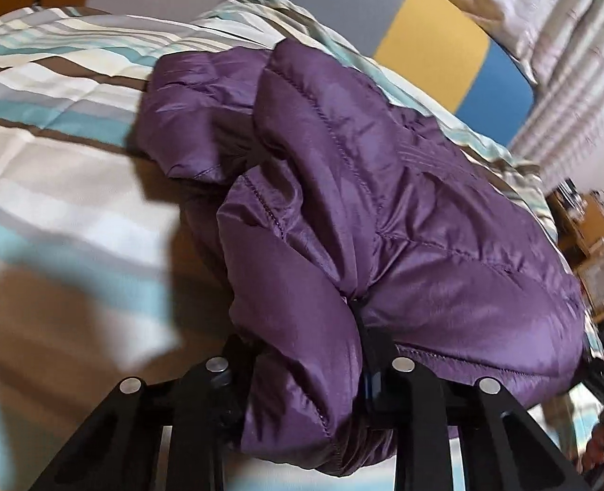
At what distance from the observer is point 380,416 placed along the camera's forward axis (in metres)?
0.07

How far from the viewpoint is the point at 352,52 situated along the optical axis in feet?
2.33

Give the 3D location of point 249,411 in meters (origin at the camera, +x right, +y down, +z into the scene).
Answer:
(-0.015, 0.047, 0.073)

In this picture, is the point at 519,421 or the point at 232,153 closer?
the point at 519,421

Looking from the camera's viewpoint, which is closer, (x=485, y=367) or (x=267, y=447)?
(x=267, y=447)

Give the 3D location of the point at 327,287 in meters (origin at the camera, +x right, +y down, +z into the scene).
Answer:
(0.009, 0.015, 0.100)

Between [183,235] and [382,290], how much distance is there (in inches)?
4.26

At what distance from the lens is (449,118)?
0.89m

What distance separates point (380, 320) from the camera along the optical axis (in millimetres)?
140

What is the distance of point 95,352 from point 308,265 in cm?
9.6

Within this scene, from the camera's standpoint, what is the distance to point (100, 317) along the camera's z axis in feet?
0.33

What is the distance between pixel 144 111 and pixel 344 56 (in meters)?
0.74

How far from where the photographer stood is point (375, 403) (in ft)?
0.23

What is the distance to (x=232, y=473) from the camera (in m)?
0.09

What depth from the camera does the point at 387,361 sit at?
0.272ft

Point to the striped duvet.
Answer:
(27,160)

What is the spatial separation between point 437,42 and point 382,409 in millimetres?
1080

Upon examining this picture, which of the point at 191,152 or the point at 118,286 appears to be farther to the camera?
the point at 191,152
